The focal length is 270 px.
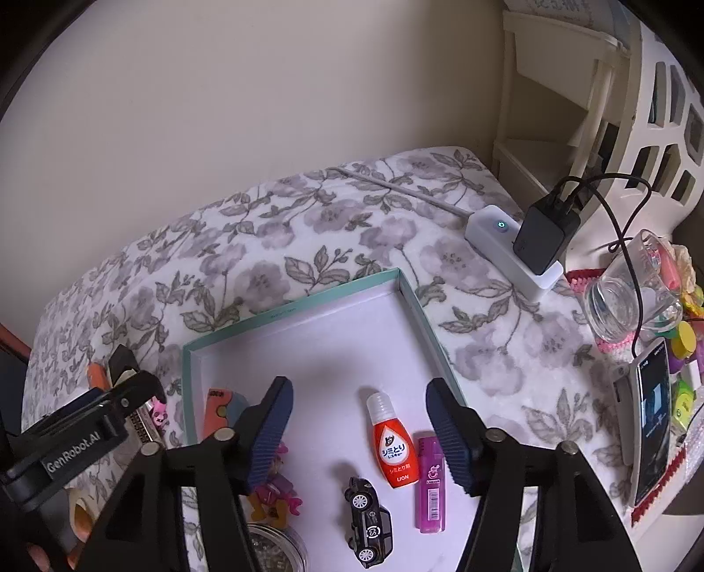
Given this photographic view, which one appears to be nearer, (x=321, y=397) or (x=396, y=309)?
(x=321, y=397)

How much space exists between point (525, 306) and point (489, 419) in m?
0.120

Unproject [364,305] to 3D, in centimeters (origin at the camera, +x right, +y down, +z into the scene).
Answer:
(0.7, -0.4, 25.8)

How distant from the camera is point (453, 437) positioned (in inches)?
3.05

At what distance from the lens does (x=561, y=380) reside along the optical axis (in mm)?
193

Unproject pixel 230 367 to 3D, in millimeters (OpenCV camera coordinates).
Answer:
(-126, 57, 245)

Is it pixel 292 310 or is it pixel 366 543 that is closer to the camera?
pixel 366 543

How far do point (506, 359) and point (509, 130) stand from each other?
431 mm

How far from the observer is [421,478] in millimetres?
168

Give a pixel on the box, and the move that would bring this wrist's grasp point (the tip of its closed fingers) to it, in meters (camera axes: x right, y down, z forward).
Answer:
(308, 335), offset (-0.046, -0.013, 0.122)

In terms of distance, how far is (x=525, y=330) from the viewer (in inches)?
8.80

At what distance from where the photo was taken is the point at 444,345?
0.231 m

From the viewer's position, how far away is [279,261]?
30.4 cm

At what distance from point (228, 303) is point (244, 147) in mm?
261

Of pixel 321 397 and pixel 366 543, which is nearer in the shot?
pixel 366 543

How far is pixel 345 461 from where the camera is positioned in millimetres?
191

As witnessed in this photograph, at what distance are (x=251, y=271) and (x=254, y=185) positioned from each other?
0.647ft

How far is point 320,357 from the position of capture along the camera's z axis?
23.8cm
